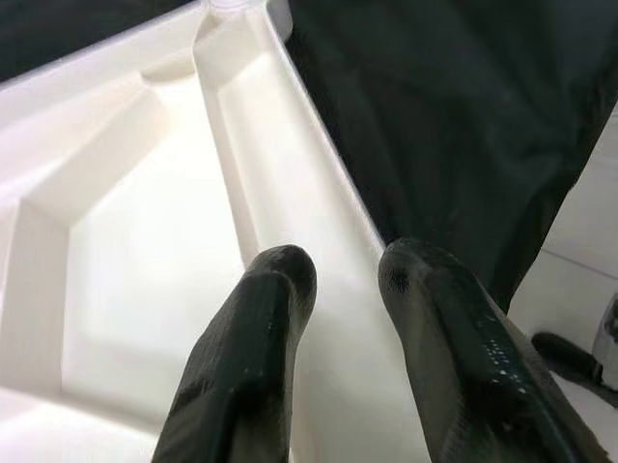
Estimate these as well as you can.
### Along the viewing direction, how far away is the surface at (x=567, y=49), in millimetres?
~240mm.

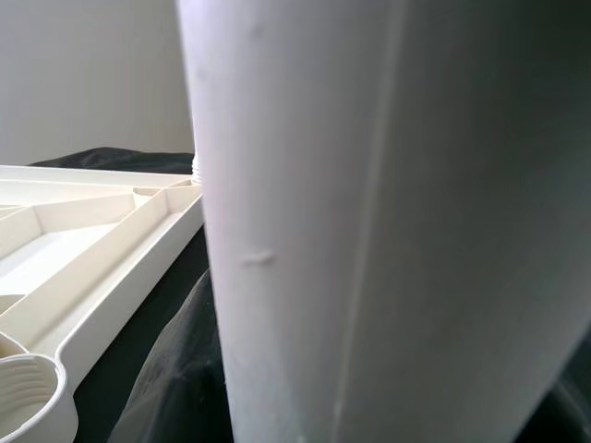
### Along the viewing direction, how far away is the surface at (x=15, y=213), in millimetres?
~331mm.

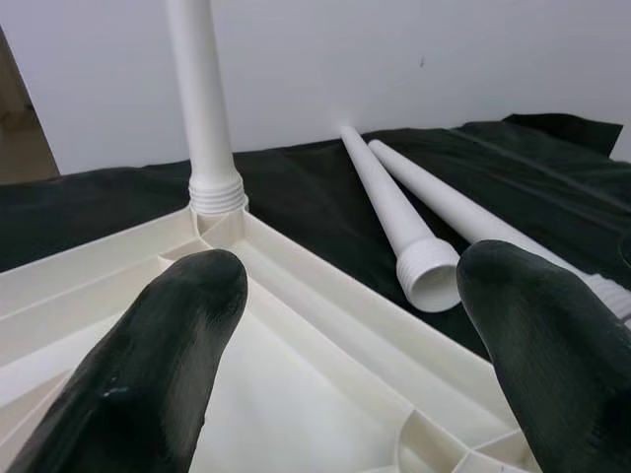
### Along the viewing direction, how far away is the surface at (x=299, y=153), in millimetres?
~598mm.

